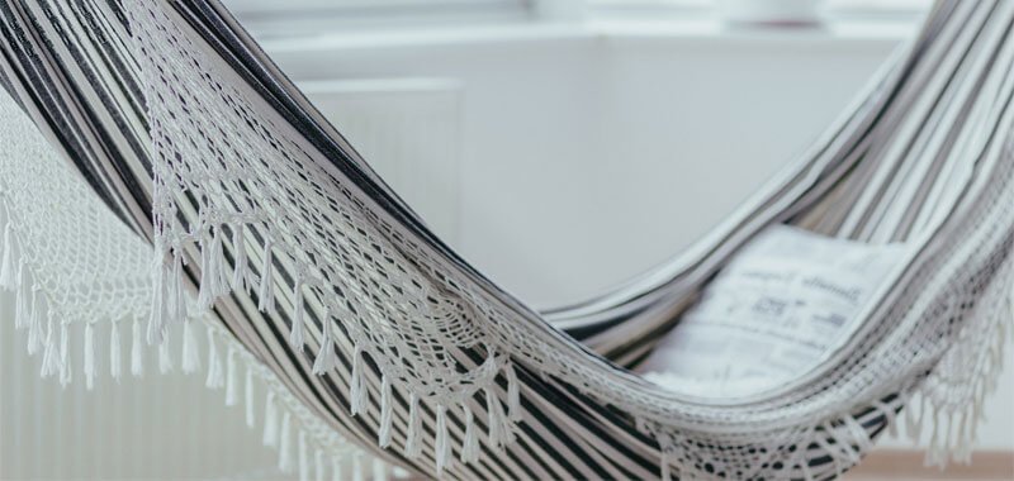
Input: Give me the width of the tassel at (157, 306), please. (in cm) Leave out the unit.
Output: 2
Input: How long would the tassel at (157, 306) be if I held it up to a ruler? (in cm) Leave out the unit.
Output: 8
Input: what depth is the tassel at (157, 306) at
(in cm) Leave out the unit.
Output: 237
